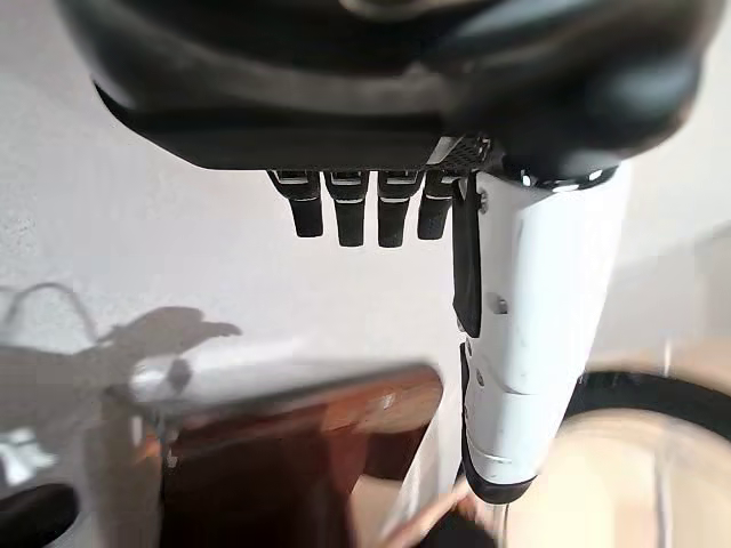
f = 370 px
Input: At what distance from the camera does the surface at x=353, y=345 appear in centimeters? Digits only.
Output: 74.6
Input: So how far away from us is the surface at x=371, y=337 in this picture in centimeters? Digits only.
Output: 78.3
Input: Can you tell how far the surface at x=616, y=376 is from the camera in centimeters? Digits only.
Output: 45.9
Input: Let me check the distance from the surface at x=166, y=280 to the surface at x=616, y=376. Use centimeters. Digits only.
Output: 63.2
Input: Give me the depth of the surface at x=64, y=344. Use centimeters. Digits only.
Output: 45.8
Input: Does the surface at x=166, y=280 fall at a range of less than 100 centimeters from the camera? Write 1 for yes and 0 for no.
Output: 1
